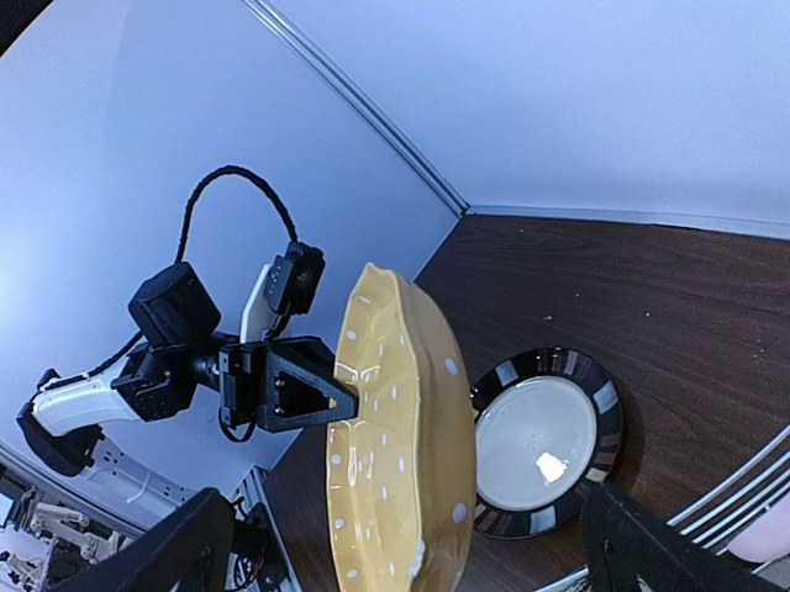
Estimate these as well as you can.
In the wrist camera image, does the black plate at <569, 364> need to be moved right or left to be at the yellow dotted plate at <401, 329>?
Left

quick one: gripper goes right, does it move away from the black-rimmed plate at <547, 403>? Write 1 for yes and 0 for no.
0

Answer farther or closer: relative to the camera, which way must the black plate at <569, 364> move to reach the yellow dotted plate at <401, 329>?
Closer

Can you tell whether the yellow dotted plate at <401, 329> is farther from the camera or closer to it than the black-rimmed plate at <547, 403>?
Closer

